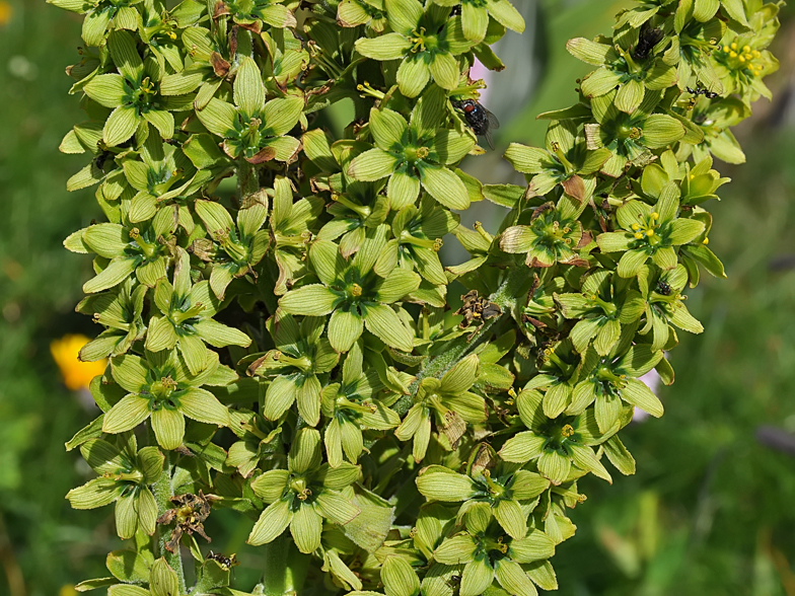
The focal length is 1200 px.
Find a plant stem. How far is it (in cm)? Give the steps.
Position in the image: (471, 340)
Endpoints: (395, 411), (527, 271)
Apparent span = √((527 − 395)² + (411 − 271)²) = 192 px
Real span ≈ 2.4 cm
Depth = focal length × real span / apparent span = 1200 × 2.4 / 192 = 15.0 cm
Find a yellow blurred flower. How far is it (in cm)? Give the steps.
Position in the image: (72, 363)
Endpoints: (60, 339), (88, 383)
Apparent span = √((88 − 60)² + (383 − 339)²) = 52 px
Real span ≈ 1.4 cm
Depth = focal length × real span / apparent span = 1200 × 1.4 / 52 = 32.3 cm
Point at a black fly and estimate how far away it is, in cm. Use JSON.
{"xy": [479, 119], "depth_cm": 16.6}
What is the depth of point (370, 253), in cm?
14.0
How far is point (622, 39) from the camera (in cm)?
14.4
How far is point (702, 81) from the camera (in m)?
0.14
